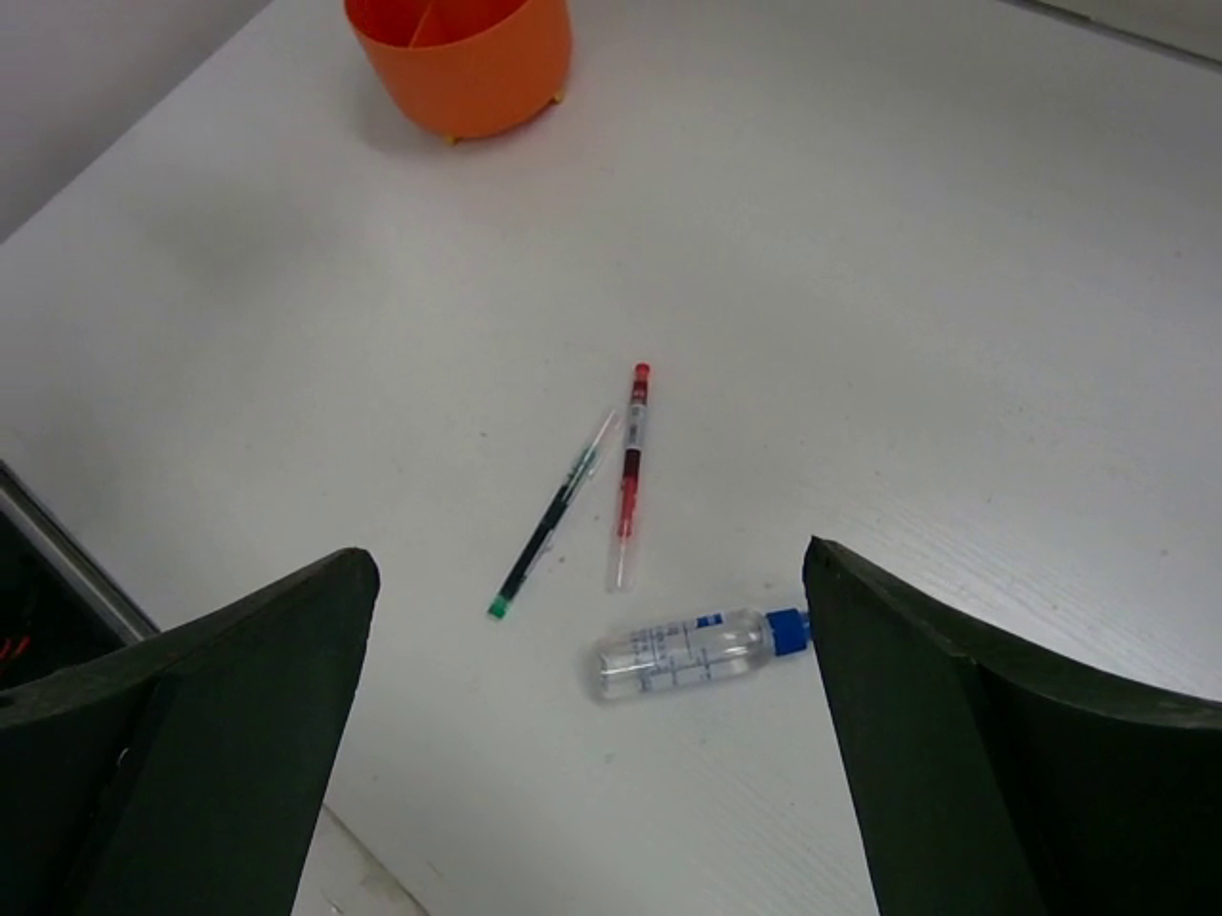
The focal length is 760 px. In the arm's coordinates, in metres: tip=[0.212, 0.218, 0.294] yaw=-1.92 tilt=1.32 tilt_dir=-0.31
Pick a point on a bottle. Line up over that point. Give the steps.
Bottle: at (715, 647)
Where the gripper would land: (687, 721)
Error right in the image ≈ 0.018 m
Error up in the image ≈ 0.031 m
Image right, in the arm's axes = (cos(yaw), sin(yaw)) = (cos(-1.92), sin(-1.92)) = (-0.342, -0.940)
Image up, in the arm's axes = (-sin(yaw), cos(yaw)) = (0.940, -0.342)
Move = error right · image right + error up · image up = 0.018 · (-0.342, -0.940) + 0.031 · (0.940, -0.342) = (0.023, -0.028) m
Target = tip + move = (0.212, 0.218) + (0.023, -0.028) = (0.235, 0.190) m
Distance to move = √(0.023² + (-0.028)²) = 0.036 m
Already lined up (within 0.02 m)? 0.036 ≥ 0.02, so no
